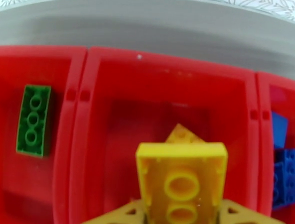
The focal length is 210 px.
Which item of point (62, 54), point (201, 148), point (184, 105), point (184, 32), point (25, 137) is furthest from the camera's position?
point (184, 32)

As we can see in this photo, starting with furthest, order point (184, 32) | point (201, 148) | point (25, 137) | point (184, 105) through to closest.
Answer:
point (184, 32), point (184, 105), point (25, 137), point (201, 148)

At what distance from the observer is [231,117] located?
15.4 cm

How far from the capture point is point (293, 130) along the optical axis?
0.21 meters

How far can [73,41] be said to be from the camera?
217 millimetres

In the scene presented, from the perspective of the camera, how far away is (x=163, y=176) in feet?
0.24

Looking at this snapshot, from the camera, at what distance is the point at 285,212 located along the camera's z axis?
18.6 centimetres

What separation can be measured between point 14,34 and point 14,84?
0.286 feet

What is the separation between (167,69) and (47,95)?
116 mm

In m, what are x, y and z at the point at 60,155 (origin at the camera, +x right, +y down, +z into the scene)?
(-0.053, 0.026, 0.113)

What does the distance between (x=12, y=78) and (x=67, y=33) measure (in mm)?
87

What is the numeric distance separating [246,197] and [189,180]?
72 millimetres

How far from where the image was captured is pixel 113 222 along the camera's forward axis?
2.79 inches

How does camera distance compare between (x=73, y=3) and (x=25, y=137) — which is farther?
(x=73, y=3)

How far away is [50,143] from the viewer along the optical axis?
0.18 m

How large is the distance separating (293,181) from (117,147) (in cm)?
18.8

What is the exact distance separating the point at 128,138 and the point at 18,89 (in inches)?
5.35

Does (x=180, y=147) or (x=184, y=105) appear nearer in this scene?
(x=180, y=147)

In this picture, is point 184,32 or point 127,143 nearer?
point 127,143

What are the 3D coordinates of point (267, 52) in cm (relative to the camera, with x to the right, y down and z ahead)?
(15.7, -8.0, 23.5)

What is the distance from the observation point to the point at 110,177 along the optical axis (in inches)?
7.29

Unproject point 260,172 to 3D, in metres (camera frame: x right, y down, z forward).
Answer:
(0.074, 0.041, 0.121)

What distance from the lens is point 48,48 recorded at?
0.13m
